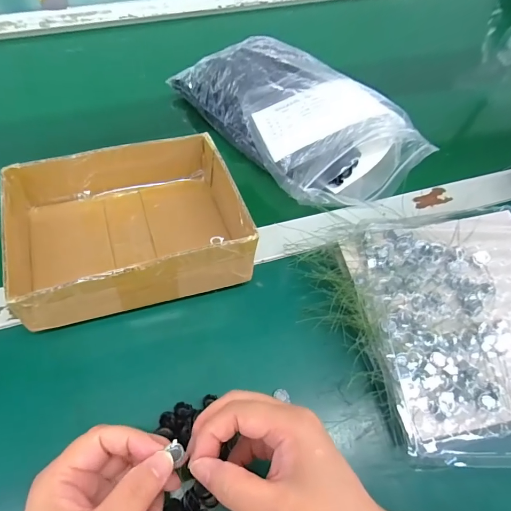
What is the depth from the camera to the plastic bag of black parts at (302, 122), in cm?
43.0
